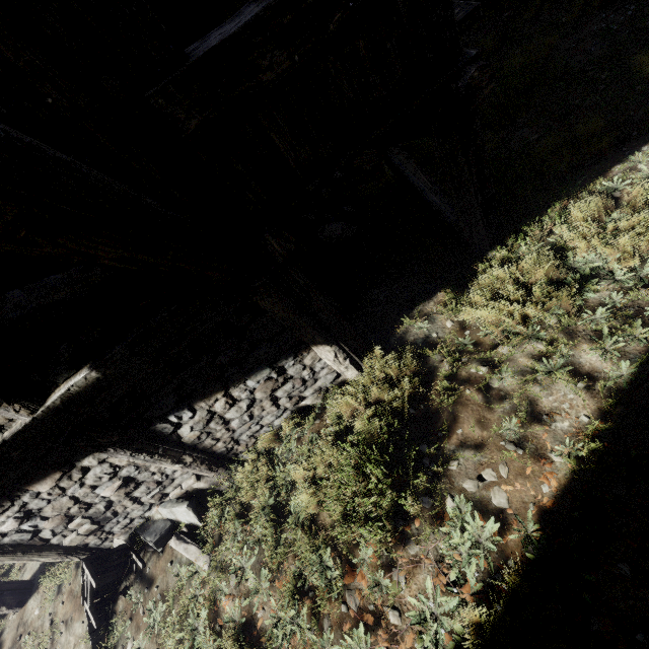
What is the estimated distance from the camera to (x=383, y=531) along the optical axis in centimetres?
310

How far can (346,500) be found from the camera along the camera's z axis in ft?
10.9

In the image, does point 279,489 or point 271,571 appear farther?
point 279,489

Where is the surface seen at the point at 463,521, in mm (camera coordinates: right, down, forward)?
(1184, 1675, 2756)

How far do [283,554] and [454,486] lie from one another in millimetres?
1980

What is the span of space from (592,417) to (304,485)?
2.88m

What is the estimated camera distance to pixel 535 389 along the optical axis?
9.92 feet

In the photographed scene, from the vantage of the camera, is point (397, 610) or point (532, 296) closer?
point (397, 610)

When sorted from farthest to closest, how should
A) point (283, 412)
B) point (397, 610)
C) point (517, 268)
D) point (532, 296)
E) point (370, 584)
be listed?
point (283, 412), point (517, 268), point (532, 296), point (370, 584), point (397, 610)

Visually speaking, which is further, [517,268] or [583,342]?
[517,268]

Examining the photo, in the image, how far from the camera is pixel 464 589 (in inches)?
98.6

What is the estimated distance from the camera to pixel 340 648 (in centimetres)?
278

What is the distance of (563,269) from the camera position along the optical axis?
3457 mm

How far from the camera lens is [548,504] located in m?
2.52

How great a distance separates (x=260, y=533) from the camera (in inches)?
149

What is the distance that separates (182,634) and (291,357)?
3316 millimetres

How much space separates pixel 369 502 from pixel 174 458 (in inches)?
97.0

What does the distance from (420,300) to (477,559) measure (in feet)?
9.35

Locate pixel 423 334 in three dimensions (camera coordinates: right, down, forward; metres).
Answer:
(1.26, 0.12, 4.14)

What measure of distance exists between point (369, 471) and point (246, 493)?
5.98 feet

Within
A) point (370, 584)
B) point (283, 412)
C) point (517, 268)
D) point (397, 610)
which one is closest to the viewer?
point (397, 610)

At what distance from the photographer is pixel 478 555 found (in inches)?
103

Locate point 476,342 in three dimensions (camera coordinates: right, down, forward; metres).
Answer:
(1.71, 0.20, 3.65)
